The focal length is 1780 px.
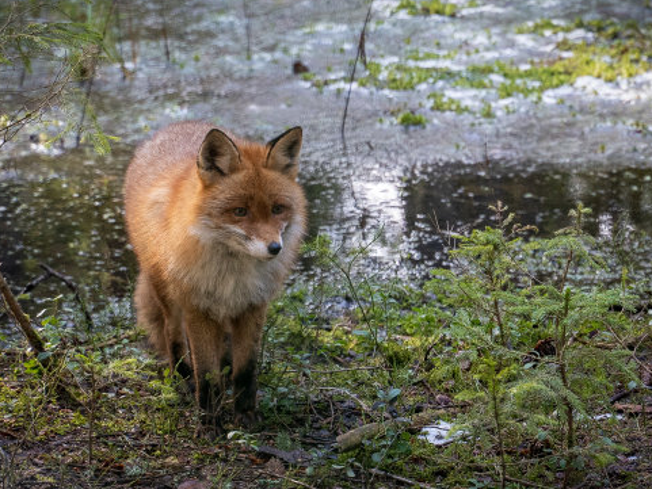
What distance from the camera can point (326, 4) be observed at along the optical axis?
89.4ft

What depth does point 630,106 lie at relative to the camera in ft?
68.6

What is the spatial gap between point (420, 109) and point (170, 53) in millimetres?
4992

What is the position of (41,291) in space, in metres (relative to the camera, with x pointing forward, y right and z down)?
(13.23, -2.10, 0.35)

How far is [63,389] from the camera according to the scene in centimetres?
912

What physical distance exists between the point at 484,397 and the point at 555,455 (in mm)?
520

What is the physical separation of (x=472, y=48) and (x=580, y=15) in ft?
8.45

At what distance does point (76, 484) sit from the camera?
7462 millimetres

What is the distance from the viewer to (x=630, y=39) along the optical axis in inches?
957

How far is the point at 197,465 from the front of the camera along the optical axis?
8.20m

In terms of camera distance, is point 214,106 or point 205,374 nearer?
point 205,374

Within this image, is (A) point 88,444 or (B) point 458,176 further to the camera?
(B) point 458,176

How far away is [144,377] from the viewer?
33.5 ft

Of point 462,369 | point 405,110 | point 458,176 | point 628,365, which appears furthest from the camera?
point 405,110

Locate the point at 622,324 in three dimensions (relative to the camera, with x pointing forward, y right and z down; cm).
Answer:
(754, 126, 34)

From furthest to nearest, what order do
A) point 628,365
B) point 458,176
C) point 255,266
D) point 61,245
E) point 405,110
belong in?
point 405,110
point 458,176
point 61,245
point 255,266
point 628,365

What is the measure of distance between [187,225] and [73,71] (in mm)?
965

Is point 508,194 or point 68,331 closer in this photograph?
point 68,331

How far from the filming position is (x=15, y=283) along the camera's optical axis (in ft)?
43.6

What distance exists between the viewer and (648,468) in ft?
26.6

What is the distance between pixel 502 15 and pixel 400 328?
14959 millimetres

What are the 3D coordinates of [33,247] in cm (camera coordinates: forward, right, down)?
(1447, -237, 2)

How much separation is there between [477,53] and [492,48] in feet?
1.44
